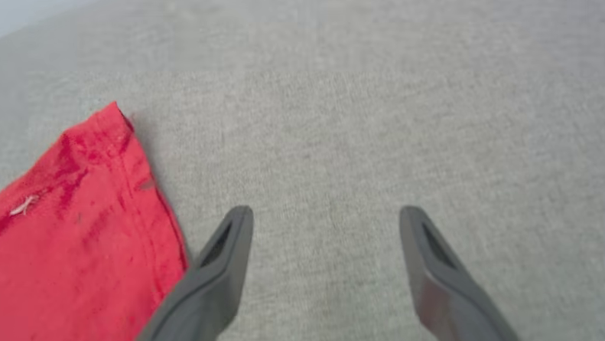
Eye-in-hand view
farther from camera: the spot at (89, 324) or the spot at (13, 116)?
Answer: the spot at (13, 116)
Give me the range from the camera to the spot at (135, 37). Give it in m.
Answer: 0.304 m
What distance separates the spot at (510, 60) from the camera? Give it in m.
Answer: 0.199 m
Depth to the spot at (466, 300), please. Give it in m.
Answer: 0.072 m
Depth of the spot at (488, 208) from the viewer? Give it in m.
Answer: 0.160 m
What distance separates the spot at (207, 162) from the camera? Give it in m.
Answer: 0.209 m
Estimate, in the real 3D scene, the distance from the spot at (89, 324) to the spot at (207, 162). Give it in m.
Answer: 0.097 m
